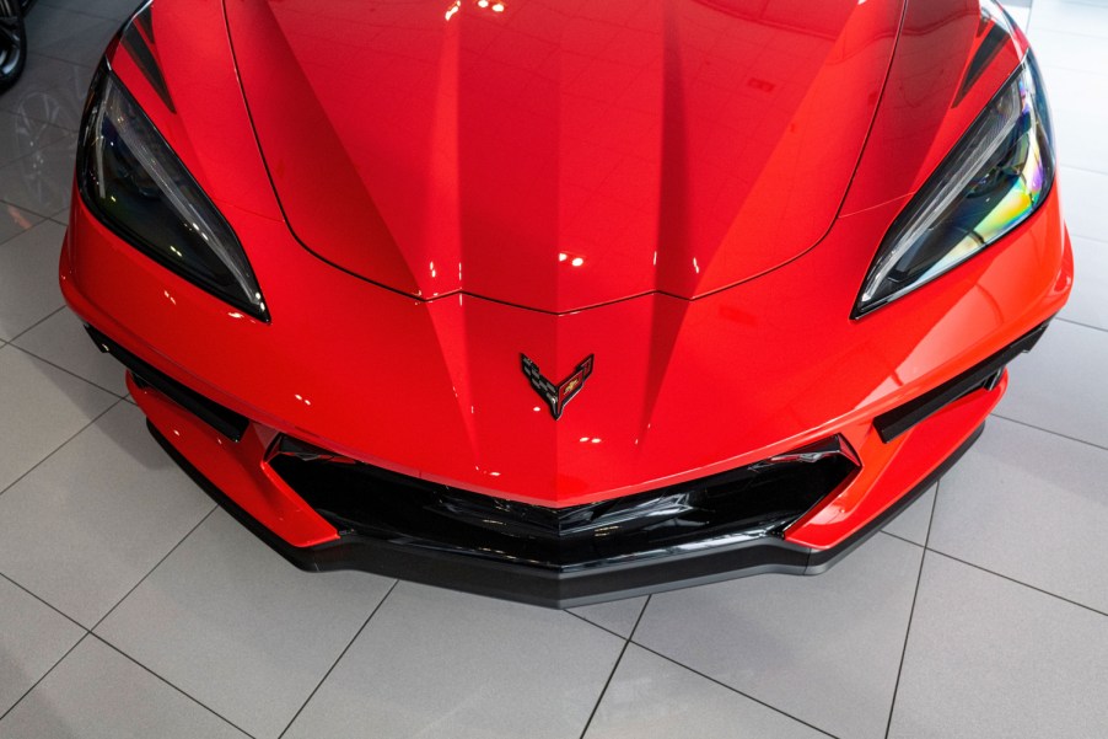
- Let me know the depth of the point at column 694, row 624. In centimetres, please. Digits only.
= 252.0
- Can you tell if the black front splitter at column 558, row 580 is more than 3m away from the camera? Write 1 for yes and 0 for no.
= 0
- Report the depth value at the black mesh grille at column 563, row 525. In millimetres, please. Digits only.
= 2133
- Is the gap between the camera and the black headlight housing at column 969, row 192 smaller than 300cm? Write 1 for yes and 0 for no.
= 1
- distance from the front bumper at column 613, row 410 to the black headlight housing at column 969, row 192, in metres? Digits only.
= 0.825
